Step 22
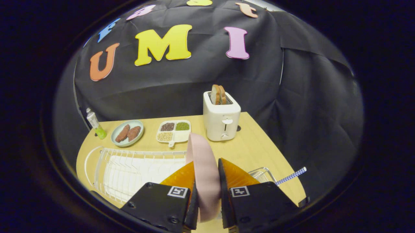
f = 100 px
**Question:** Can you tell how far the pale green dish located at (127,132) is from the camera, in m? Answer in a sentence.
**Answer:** The distance from the camera to the pale green dish located at (127,132) is 0.416 m.

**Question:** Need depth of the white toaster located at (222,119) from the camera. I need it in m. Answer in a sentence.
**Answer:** The depth of the white toaster located at (222,119) is 0.371 m.

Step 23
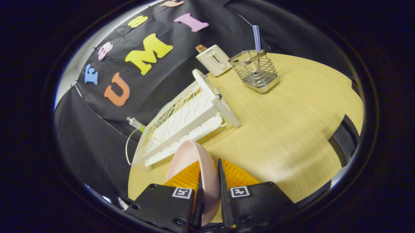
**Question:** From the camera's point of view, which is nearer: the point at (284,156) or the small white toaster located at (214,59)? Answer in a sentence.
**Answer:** Measured from the camera, the closer of the point at (284,156) and the small white toaster located at (214,59) is the point at (284,156).

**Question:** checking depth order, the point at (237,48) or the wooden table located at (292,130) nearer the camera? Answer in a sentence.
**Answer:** The point at (237,48) and the wooden table located at (292,130) differ in depth, and the closer of them is the wooden table located at (292,130).

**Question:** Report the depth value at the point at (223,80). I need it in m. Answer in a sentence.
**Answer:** The camera is separated from the point at (223,80) by 0.394 m.

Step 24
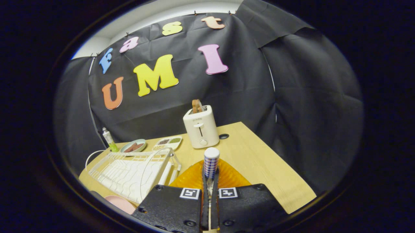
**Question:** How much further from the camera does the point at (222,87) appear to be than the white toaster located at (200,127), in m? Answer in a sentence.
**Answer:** Relative to the white toaster located at (200,127), the point at (222,87) is further back by 0.301 m.

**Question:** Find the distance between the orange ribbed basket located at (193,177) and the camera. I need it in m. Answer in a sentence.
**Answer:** The camera is separated from the orange ribbed basket located at (193,177) by 0.090 m.

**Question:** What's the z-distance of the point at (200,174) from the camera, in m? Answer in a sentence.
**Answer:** The range from the camera to the point at (200,174) is 0.096 m.

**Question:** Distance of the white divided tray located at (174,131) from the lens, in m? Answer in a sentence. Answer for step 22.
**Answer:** The camera is separated from the white divided tray located at (174,131) by 0.473 m.

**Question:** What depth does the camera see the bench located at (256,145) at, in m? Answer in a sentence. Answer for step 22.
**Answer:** Measured from the camera, the bench located at (256,145) is 0.406 m away.

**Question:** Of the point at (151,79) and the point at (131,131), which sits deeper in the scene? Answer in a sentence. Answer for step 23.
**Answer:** Ranking the point at (151,79) and the point at (131,131) by depth, the farther comes out as the point at (131,131).

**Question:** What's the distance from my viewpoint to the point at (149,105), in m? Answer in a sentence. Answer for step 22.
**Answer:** The estimated depth of the point at (149,105) from the camera is 0.595 m.

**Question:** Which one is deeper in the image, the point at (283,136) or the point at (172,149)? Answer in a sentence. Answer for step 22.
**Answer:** Of the point at (172,149) and the point at (283,136), the camera is farther from the point at (283,136).

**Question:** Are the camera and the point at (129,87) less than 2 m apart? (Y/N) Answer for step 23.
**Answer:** Y

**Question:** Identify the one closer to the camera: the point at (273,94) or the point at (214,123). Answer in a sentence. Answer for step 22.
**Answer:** The nearer to the camera, of the point at (273,94) and the point at (214,123), is the point at (214,123).

